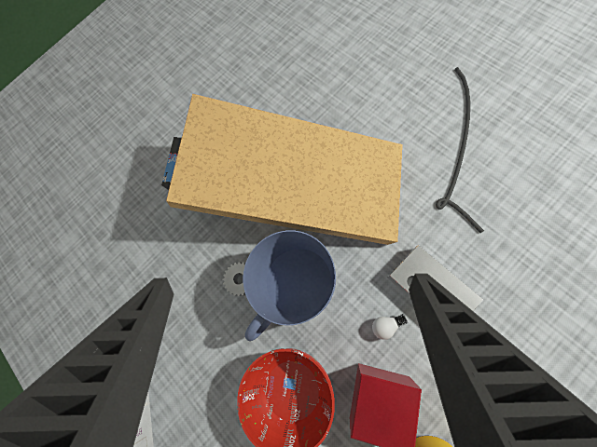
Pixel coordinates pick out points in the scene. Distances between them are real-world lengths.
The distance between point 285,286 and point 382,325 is 0.120m.
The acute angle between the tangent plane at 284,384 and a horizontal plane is 0°.
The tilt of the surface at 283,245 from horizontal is 83°.
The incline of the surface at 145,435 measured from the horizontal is 90°.
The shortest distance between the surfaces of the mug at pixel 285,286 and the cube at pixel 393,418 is 0.067m.
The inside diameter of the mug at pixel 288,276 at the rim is 0.092m.
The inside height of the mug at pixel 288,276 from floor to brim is 0.070m.
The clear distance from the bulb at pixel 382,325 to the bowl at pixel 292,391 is 0.068m.
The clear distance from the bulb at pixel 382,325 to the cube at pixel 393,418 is 0.032m.
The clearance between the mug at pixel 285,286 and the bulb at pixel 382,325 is 0.055m.
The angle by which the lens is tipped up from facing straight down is 17°.
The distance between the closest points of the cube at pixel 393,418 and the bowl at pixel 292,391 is 0.018m.
